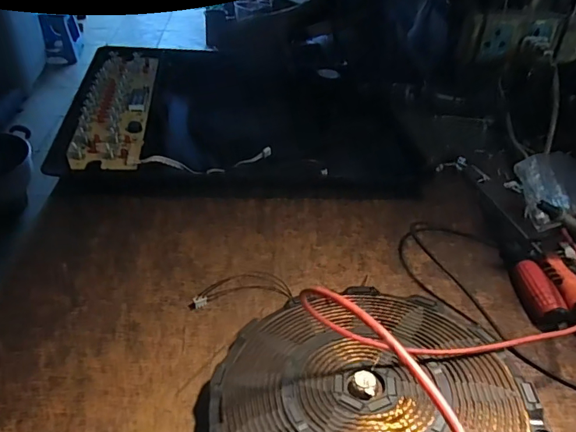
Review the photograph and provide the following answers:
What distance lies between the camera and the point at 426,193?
0.485m

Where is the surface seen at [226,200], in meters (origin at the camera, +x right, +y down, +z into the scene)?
(-0.059, -0.015, 0.441)

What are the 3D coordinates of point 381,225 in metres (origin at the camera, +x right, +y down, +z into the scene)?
(0.089, 0.009, 0.443)

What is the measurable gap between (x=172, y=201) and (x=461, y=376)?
0.282m

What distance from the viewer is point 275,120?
539mm

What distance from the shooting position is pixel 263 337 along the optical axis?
12.38 inches

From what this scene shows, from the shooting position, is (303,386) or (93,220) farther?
(93,220)

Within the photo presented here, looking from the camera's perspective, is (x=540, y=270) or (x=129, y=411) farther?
(x=540, y=270)

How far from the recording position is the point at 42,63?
2.188 metres

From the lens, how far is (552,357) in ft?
1.159

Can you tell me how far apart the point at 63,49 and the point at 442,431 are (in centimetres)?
275.0

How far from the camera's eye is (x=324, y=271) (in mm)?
389

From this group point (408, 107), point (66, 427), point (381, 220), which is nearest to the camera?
point (66, 427)

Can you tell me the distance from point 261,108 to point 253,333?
0.330 meters

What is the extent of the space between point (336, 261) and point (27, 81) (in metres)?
2.115

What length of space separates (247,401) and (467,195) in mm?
331

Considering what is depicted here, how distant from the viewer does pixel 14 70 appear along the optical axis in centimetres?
189.6

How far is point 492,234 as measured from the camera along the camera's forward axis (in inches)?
17.51

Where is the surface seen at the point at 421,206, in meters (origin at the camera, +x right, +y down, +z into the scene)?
(0.135, -0.009, 0.471)

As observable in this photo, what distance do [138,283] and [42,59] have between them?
2.281 m

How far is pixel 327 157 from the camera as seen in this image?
488 mm

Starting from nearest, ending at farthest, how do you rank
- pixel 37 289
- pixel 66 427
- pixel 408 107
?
pixel 66 427 < pixel 37 289 < pixel 408 107

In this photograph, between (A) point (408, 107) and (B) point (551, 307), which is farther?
(A) point (408, 107)
